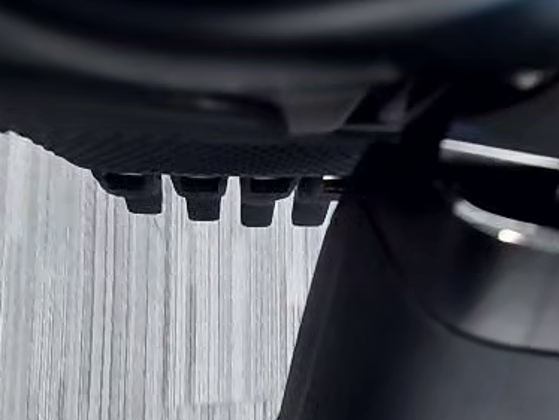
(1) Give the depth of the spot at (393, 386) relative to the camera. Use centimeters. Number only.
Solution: 4.3
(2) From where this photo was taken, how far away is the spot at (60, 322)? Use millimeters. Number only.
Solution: 553
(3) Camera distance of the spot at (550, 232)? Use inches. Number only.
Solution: 1.5
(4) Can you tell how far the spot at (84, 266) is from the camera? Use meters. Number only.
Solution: 0.586
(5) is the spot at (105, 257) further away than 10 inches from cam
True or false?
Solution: true
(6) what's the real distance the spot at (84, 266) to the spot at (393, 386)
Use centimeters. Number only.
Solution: 61.4
